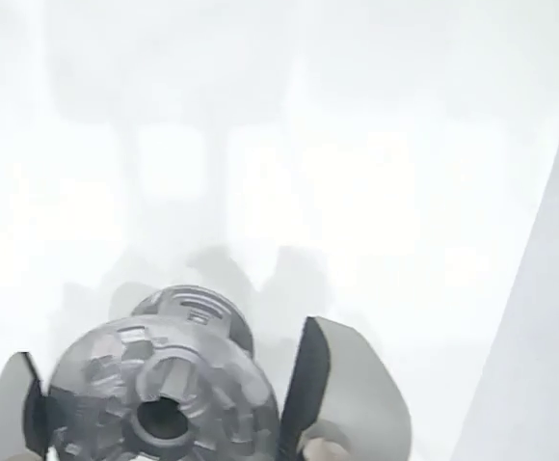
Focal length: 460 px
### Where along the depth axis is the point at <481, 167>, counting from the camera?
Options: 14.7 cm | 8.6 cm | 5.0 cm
14.7 cm

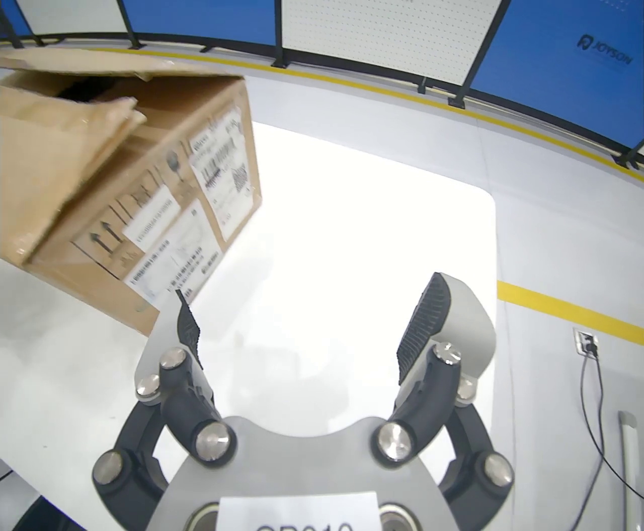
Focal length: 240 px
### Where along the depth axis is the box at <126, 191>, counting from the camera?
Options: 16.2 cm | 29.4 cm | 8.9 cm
16.2 cm

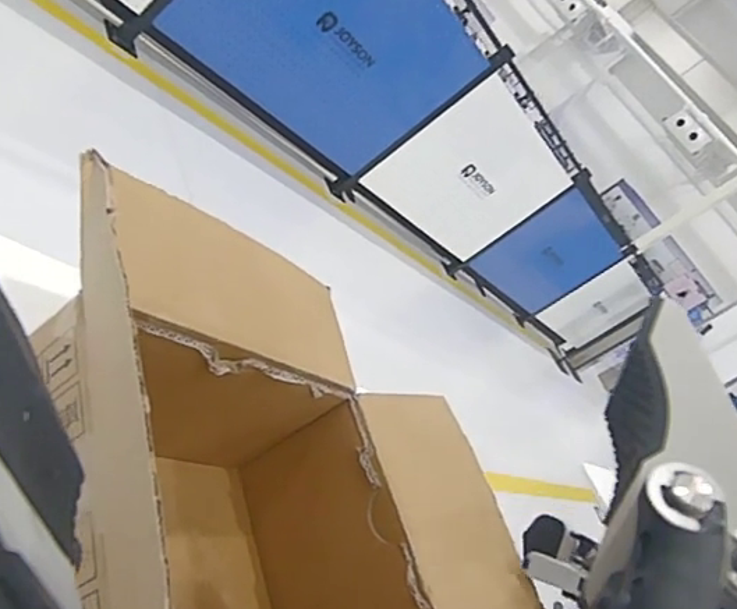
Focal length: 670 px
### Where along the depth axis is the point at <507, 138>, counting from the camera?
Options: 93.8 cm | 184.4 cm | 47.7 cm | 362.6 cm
362.6 cm

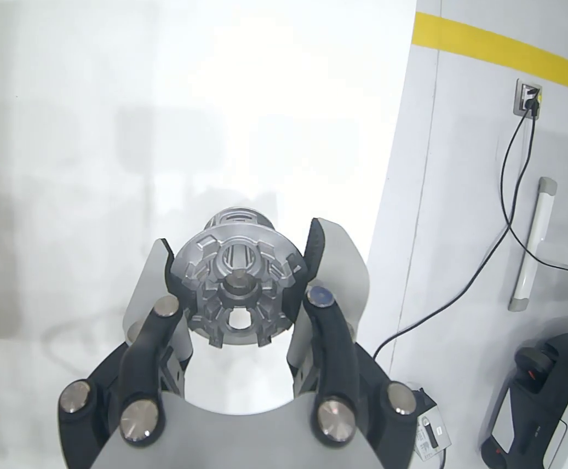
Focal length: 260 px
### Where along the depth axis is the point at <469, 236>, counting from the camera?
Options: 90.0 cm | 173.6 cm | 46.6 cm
90.0 cm

